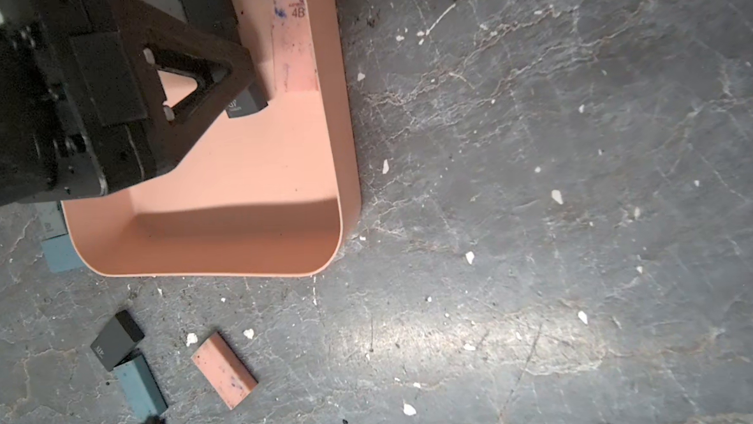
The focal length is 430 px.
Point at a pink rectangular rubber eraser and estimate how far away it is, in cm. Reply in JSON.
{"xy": [217, 360], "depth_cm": 28.8}
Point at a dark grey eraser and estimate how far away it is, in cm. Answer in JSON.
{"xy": [119, 336], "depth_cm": 31.7}
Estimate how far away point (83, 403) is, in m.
0.365
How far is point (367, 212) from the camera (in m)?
0.238
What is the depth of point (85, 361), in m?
0.353
